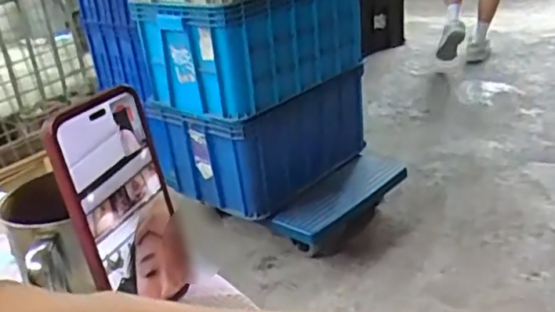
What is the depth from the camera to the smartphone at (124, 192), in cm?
40.0
